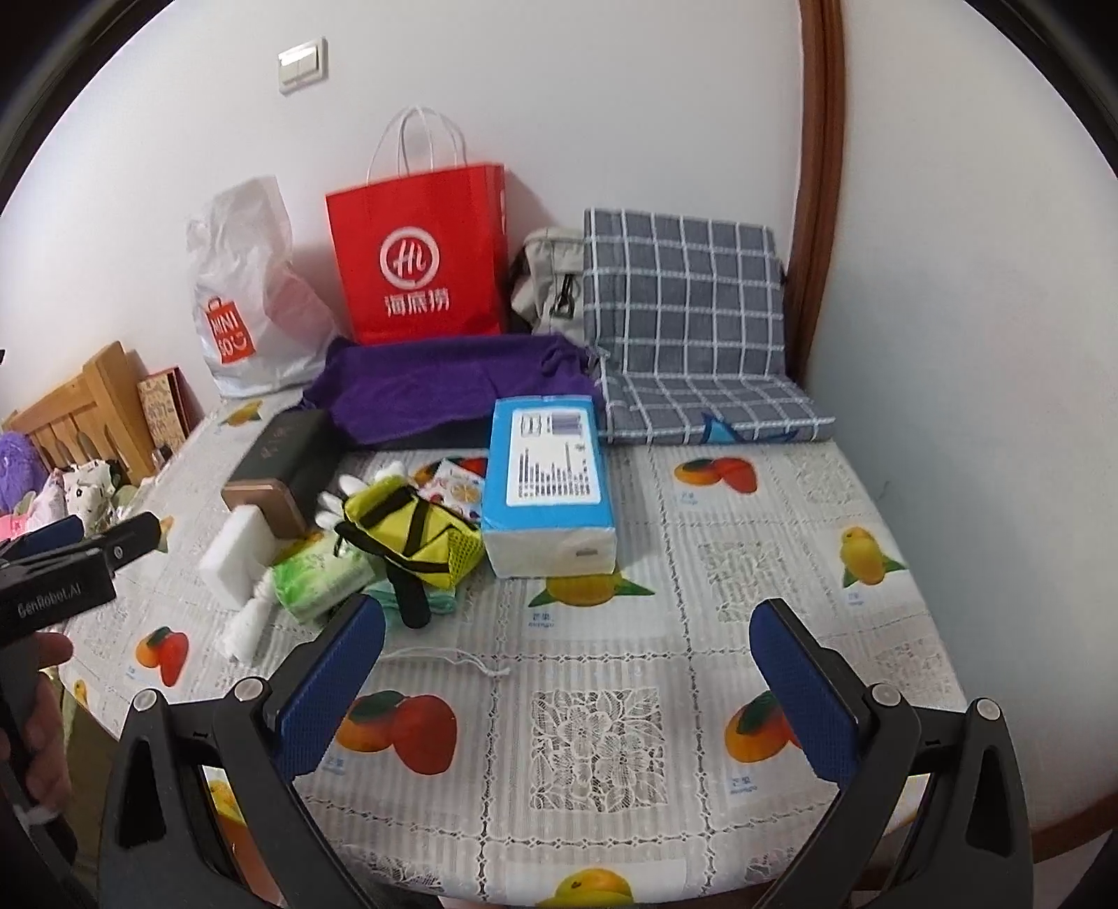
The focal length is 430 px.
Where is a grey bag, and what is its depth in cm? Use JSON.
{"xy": [549, 263], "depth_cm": 52.4}
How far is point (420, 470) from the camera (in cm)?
40.4
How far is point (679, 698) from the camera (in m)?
0.237
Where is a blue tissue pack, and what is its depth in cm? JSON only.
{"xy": [545, 506], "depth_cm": 28.8}
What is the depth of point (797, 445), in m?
0.434
